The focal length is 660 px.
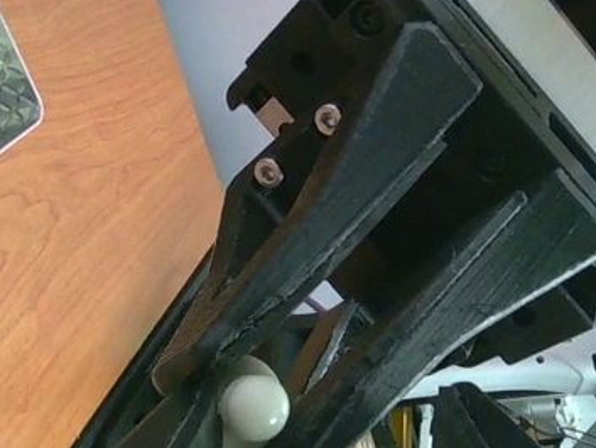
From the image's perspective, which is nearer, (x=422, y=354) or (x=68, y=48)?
(x=422, y=354)

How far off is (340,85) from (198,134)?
0.591 metres

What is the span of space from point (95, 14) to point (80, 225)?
19.2cm

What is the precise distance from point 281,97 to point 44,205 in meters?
0.342

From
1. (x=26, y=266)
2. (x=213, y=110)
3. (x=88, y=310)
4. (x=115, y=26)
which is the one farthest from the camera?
(x=213, y=110)

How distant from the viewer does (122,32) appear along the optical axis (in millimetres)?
594

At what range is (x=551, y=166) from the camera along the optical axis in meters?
0.130

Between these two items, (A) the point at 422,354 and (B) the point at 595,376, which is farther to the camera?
(B) the point at 595,376

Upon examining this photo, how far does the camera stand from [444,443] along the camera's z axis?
9.3 centimetres

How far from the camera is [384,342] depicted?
0.104 metres

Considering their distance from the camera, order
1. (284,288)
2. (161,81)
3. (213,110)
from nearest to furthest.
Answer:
(284,288), (161,81), (213,110)

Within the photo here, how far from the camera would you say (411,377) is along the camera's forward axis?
10.4 centimetres

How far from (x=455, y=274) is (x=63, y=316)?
39.7cm

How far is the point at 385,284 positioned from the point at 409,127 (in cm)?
5.6

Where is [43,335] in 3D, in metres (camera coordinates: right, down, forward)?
(-0.165, 0.072, 0.437)

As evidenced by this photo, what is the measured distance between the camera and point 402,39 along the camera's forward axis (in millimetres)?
119

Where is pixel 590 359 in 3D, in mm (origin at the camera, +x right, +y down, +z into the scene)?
(199, 92, 449)

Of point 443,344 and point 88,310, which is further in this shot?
point 88,310

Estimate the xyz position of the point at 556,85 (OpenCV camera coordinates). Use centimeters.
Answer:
(5.4, -2.9, 13.6)

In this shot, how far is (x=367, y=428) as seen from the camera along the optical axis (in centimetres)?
9.9

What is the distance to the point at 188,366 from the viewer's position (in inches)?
3.65

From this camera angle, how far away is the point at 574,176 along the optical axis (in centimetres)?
13.1
